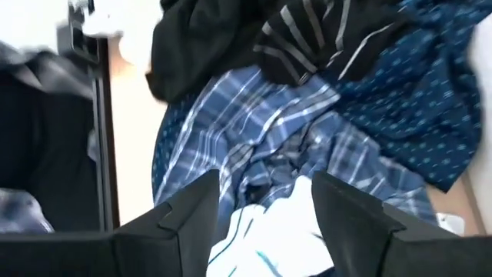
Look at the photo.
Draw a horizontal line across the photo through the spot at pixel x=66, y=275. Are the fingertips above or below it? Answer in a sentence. In the photo, the fingertips are above the spot at pixel x=66, y=275.
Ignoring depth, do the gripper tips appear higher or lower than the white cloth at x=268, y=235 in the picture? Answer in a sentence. In the picture, the gripper tips appear higher than the white cloth at x=268, y=235.
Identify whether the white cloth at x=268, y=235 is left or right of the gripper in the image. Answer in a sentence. Relative to the end effector, the white cloth at x=268, y=235 falls on the right.
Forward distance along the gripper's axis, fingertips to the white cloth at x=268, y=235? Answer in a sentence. Only counting the approach direction, the white cloth at x=268, y=235 is forward of the fingertip plane by 86 mm.
